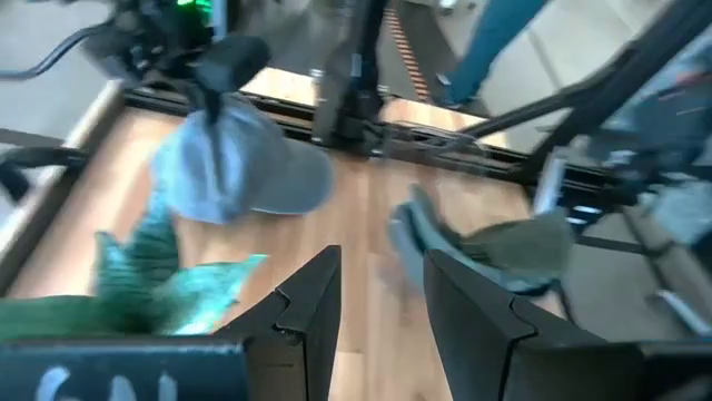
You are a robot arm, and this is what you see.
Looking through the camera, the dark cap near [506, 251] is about 0.432 m away.
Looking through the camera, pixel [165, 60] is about 0.339 m away.
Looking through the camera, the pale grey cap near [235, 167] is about 0.427 m away.
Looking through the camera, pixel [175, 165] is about 0.418 m away.
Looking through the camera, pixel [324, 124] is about 0.638 m away.
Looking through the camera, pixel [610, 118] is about 0.585 m away.
